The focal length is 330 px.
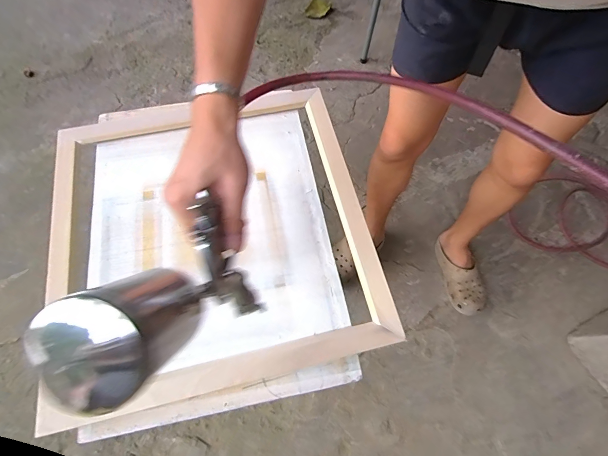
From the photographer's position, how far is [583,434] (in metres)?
0.832

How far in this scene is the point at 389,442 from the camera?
817 millimetres

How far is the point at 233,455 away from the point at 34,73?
167.4cm

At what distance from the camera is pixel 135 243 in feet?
1.838

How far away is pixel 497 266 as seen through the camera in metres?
1.029

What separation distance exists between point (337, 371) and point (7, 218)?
121.8 cm

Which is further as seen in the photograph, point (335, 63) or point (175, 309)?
point (335, 63)

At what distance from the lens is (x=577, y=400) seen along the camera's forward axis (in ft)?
2.847

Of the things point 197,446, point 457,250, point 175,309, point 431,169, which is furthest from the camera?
point 431,169

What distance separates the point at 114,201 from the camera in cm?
59.1

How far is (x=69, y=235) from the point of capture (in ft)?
1.806

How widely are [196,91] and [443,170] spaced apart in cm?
107.2

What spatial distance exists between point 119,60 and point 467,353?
167.7 centimetres

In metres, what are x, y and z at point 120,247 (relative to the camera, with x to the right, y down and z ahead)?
(-0.314, 0.033, 0.558)

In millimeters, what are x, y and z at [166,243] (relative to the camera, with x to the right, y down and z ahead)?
(-235, 27, 559)

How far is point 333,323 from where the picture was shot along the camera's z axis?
1.689 ft

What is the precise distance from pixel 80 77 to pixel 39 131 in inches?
12.71

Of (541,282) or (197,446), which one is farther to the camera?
(541,282)

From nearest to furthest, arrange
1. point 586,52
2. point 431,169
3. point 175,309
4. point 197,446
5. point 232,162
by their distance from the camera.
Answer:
point 175,309 < point 232,162 < point 586,52 < point 197,446 < point 431,169

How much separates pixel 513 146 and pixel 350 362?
0.479m

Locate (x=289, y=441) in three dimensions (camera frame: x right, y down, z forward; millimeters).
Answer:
(-37, 539, 825)

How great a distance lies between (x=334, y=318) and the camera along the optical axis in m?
0.519

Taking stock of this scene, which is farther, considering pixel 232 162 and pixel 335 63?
pixel 335 63
